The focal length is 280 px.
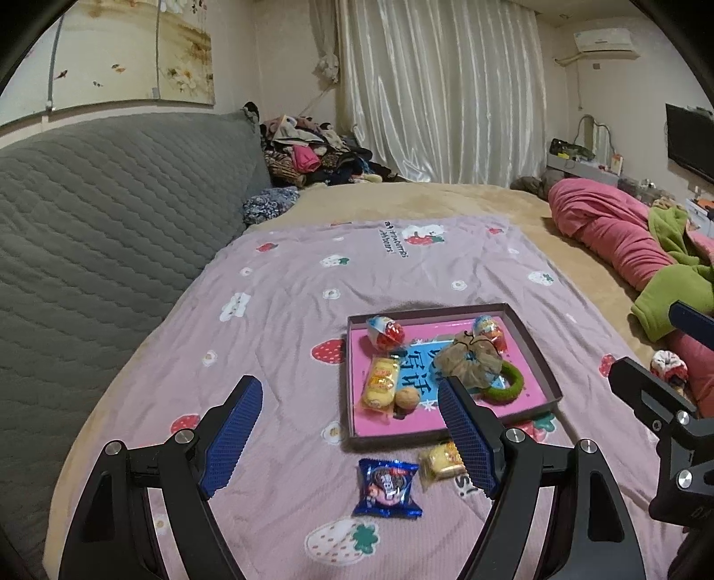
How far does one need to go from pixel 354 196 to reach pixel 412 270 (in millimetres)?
801

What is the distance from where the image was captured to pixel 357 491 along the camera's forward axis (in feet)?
0.858

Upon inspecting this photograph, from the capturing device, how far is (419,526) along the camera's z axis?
0.217 m

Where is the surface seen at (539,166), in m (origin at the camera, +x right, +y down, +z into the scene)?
(2.072, -1.546, 2.255)

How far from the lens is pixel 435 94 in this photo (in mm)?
1886

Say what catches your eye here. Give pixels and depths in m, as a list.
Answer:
- tray (533, 352): 0.378 m

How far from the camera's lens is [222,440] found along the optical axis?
75 mm

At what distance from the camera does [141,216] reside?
0.541 meters

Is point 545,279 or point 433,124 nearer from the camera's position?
point 545,279

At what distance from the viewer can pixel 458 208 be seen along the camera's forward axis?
3.428 ft

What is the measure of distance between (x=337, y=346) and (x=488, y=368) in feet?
0.811

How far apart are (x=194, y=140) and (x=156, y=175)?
0.321 meters

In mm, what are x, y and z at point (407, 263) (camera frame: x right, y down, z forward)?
(132, -101, 652)

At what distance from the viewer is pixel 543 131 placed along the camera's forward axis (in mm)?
2024

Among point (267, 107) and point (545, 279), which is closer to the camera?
point (545, 279)

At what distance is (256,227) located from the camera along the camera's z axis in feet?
3.536

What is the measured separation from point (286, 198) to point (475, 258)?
37.49 inches

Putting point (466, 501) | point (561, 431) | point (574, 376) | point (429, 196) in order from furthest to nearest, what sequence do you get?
point (429, 196)
point (574, 376)
point (561, 431)
point (466, 501)
